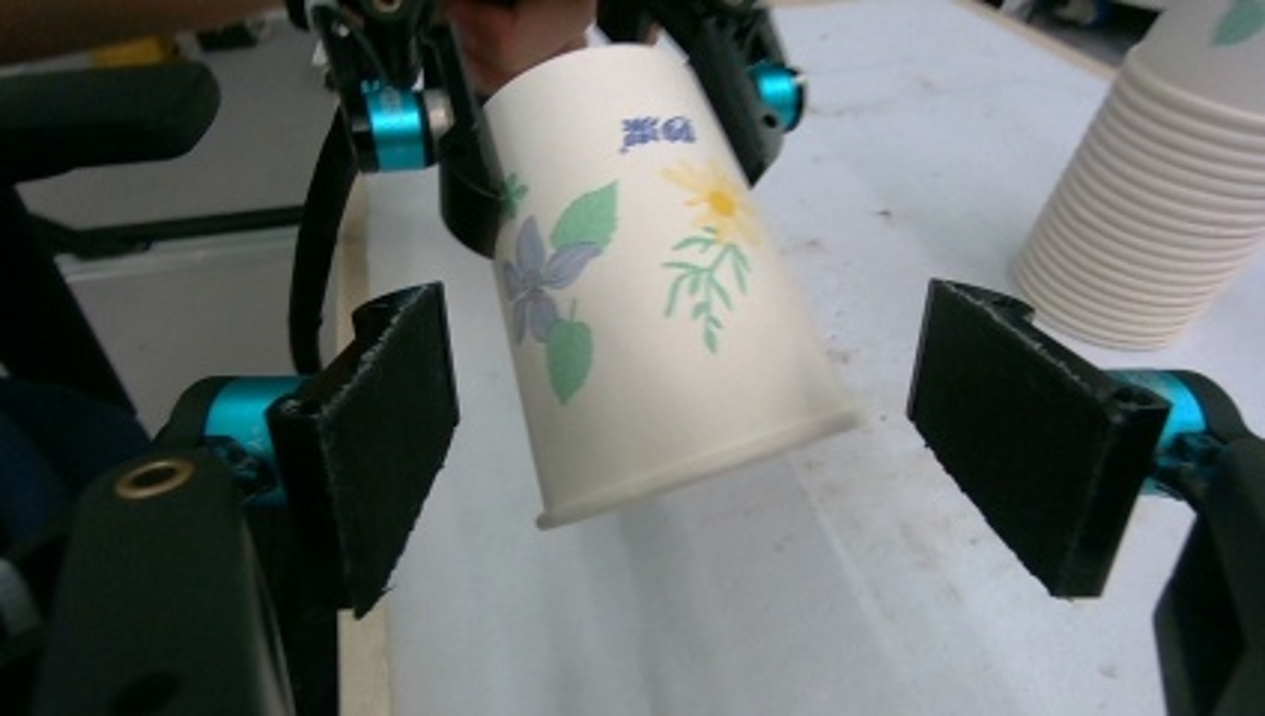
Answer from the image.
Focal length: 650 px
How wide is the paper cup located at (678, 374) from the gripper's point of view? 5.0cm.
